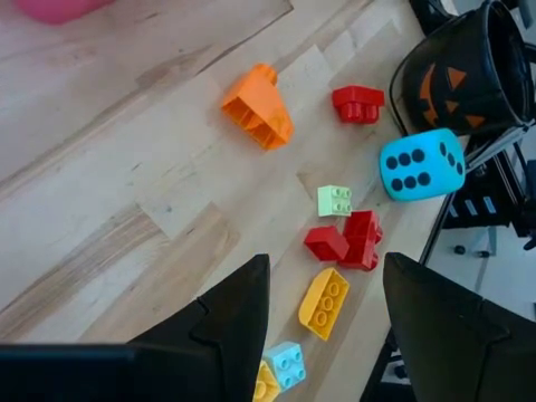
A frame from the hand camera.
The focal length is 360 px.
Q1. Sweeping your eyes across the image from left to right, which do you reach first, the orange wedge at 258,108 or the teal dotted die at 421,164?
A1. the orange wedge

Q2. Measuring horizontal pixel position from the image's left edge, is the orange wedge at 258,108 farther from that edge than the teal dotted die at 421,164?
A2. no

